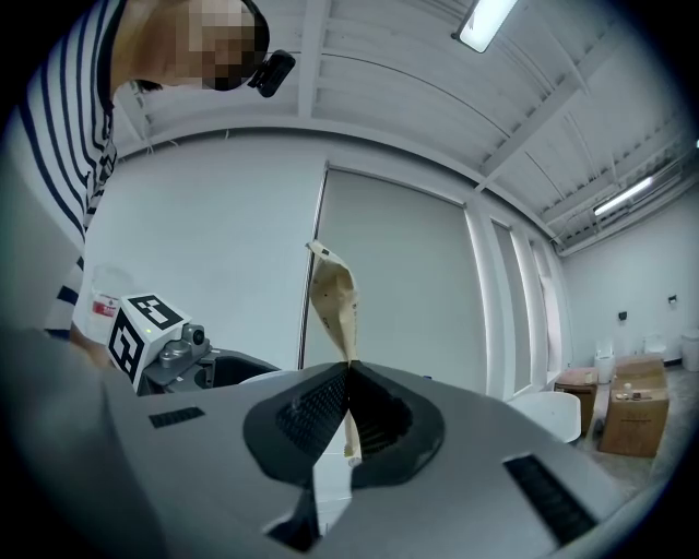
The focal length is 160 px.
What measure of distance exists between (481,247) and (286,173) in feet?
5.868

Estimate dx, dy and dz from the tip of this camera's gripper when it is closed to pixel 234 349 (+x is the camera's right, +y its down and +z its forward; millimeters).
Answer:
(-515, 266, 503)

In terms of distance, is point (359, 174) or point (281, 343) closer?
point (281, 343)

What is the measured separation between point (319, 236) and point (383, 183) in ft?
2.715

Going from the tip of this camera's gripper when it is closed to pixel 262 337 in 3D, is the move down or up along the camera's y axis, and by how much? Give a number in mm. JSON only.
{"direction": "down", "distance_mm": 212}

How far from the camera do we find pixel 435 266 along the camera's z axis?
1218mm

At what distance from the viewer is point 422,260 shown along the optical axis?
1203 millimetres

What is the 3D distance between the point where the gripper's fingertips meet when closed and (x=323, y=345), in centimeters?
82.8

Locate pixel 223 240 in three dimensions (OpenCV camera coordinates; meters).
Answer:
(-0.689, -0.203, 0.744)

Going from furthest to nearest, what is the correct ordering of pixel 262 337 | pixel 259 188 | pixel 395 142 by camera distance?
pixel 395 142 > pixel 259 188 > pixel 262 337

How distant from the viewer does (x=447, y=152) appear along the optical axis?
1.269 metres

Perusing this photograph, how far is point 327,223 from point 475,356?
1561 mm

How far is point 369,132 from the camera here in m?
1.072

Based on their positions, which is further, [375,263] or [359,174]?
[359,174]

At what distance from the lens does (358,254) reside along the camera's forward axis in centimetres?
108.4

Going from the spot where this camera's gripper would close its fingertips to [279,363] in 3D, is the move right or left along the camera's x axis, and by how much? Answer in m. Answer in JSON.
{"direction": "left", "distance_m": 0.311}

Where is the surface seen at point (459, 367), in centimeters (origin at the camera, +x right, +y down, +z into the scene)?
(81.1, 67.1, 102.2)

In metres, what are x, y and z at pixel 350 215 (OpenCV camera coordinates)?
(-0.011, -0.463, 1.166)

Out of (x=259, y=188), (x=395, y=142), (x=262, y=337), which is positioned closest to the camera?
(x=262, y=337)

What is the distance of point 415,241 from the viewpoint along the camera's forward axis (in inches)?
48.92

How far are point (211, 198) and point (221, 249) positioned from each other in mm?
421

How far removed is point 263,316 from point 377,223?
0.984 metres

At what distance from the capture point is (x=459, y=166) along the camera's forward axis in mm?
1235

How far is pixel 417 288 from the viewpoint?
44.06 inches

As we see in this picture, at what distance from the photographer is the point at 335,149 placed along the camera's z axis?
114.4 centimetres

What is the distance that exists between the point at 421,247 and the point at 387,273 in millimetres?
405

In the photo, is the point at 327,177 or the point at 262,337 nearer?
the point at 262,337
